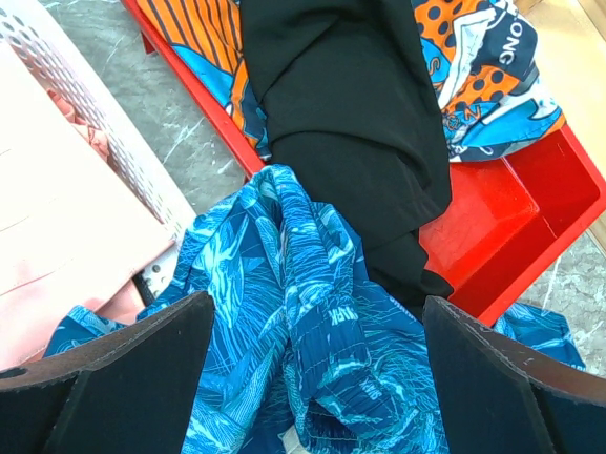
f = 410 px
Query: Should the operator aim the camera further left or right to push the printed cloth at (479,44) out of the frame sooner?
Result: left
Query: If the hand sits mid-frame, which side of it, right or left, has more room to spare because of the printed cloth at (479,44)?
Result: left
